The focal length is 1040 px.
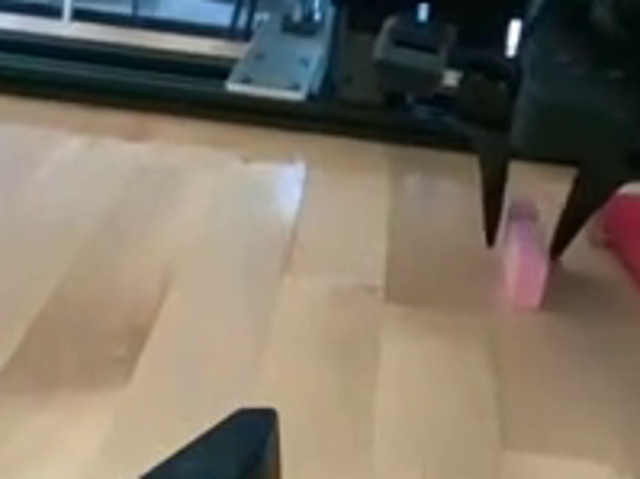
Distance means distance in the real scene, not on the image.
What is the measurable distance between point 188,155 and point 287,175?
0.058m

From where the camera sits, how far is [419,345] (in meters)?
0.434

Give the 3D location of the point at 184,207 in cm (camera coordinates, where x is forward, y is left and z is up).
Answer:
(53.3, 6.8, 1.6)

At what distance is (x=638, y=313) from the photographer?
480mm

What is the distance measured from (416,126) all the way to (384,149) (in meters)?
0.028

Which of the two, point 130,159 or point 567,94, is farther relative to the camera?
point 130,159

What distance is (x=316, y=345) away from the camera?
42.7cm

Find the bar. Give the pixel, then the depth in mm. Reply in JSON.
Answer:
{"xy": [519, 268], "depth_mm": 479}

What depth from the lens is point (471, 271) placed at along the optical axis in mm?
501

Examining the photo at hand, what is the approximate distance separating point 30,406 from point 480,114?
0.753 ft

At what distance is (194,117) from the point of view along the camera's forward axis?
0.649 meters

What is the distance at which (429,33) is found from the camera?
1.555 feet

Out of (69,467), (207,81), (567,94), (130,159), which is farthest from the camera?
(207,81)

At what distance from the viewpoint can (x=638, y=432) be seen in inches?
15.46

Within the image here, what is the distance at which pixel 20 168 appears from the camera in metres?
0.555

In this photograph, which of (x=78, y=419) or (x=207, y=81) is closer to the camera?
(x=78, y=419)

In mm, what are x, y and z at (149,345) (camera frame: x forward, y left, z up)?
(415, 67, -42)

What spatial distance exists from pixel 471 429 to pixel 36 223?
23.7 centimetres
